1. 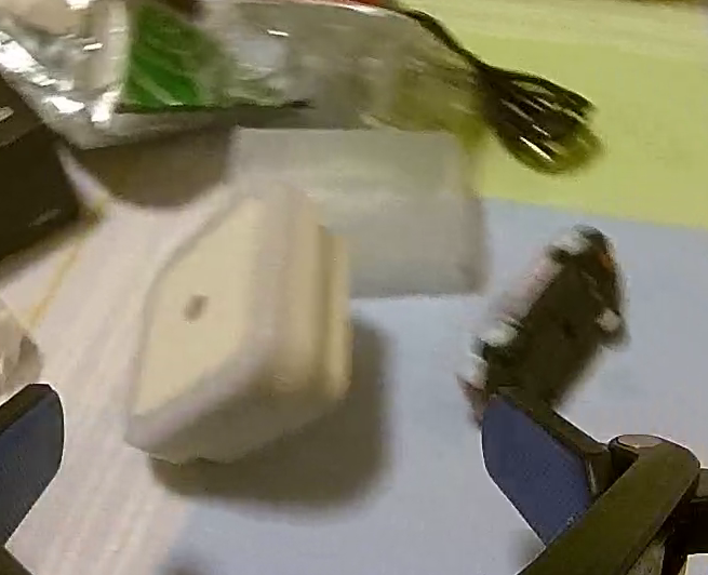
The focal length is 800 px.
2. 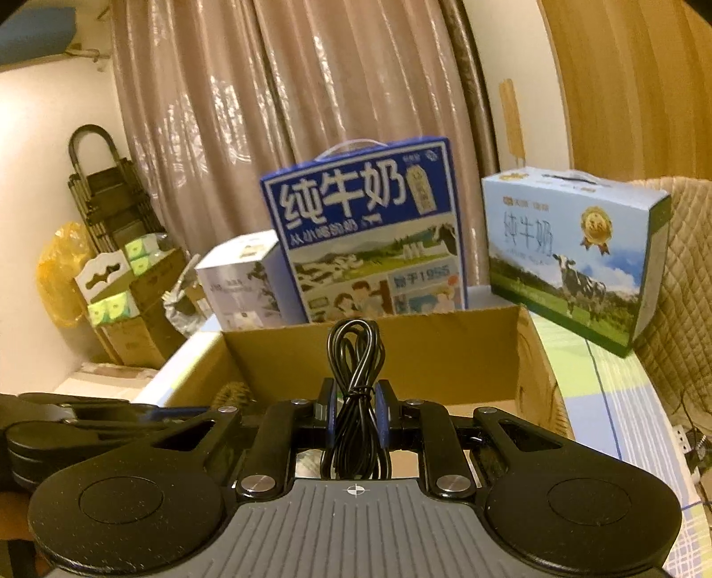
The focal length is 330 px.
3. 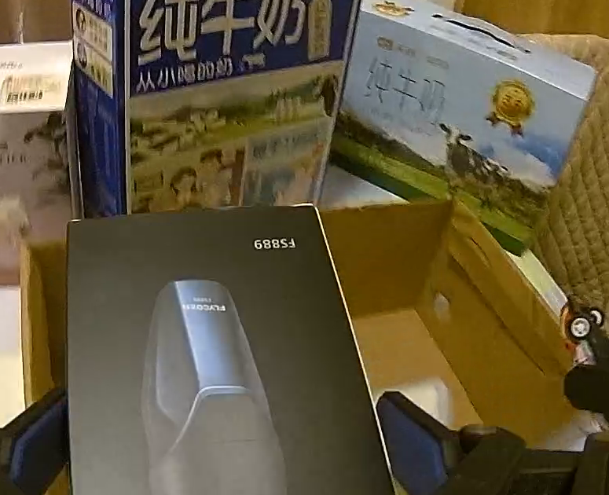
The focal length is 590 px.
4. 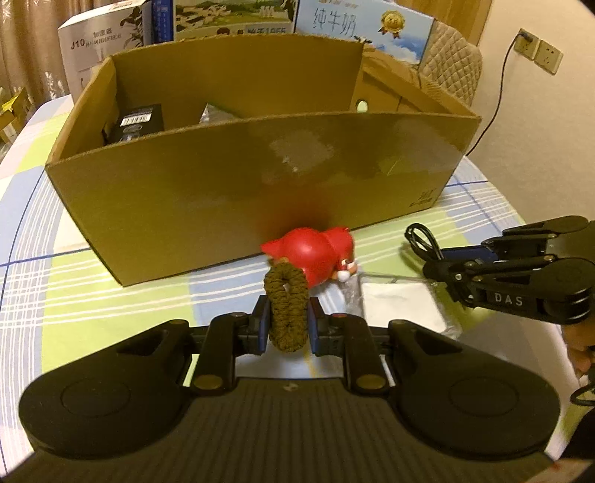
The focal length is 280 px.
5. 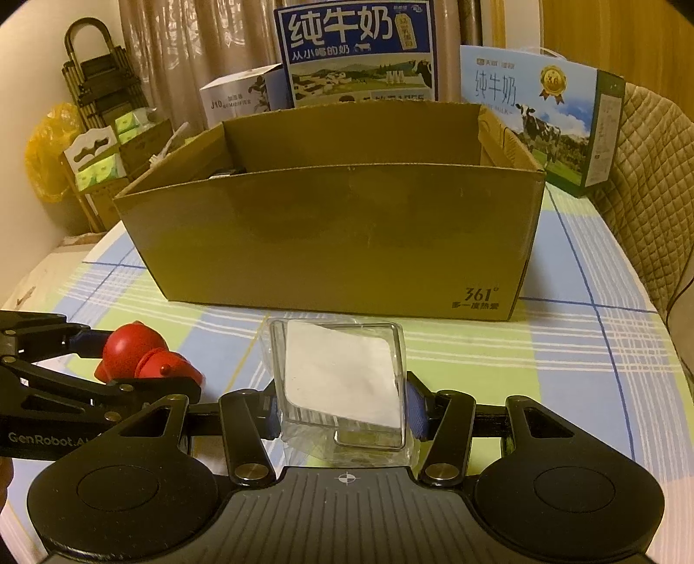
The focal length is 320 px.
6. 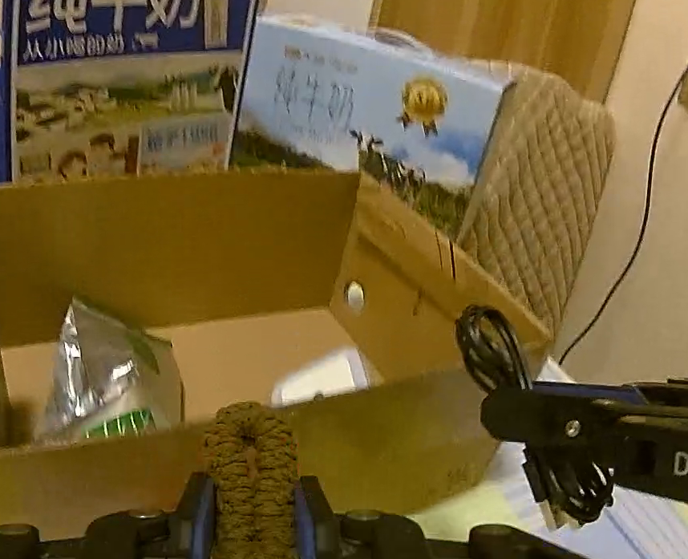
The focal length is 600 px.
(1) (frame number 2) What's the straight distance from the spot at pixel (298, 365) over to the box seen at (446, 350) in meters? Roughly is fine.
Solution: 0.16 m
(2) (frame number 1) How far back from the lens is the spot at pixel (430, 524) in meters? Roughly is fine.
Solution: It's 0.21 m away.
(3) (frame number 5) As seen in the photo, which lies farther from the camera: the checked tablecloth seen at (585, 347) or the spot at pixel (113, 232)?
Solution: The spot at pixel (113, 232) sits farther back.
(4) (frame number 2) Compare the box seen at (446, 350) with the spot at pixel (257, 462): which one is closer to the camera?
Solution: The spot at pixel (257, 462), it seems.
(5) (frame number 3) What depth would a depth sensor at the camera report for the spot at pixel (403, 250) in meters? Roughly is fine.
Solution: The spot at pixel (403, 250) sits about 0.48 m away.
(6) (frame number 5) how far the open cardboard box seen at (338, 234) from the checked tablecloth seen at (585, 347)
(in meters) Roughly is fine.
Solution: Close to 0.22 m.
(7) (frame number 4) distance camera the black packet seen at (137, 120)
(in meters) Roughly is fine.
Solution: The camera is 0.21 m from the black packet seen at (137, 120).
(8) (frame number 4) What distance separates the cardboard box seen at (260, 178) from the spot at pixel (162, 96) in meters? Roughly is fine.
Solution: I get 0.22 m.
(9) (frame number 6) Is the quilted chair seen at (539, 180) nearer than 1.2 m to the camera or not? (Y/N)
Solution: Y
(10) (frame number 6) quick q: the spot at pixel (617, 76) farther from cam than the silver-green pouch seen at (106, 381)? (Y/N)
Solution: Y
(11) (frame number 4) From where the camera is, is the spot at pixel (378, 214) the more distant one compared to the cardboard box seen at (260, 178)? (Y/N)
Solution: Y
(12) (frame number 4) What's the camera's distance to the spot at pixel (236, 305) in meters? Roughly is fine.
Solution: I'd estimate 0.21 m.
